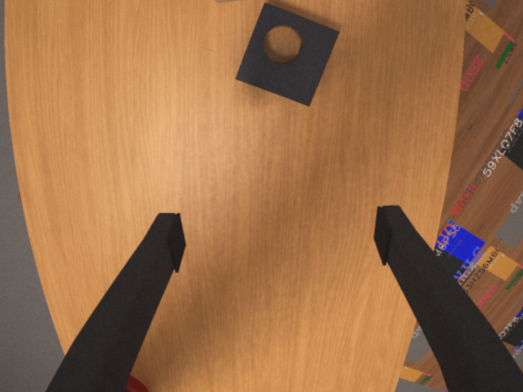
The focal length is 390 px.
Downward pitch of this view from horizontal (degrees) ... 69 degrees
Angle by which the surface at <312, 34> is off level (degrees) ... 0 degrees
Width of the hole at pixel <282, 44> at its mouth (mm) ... 28 millimetres
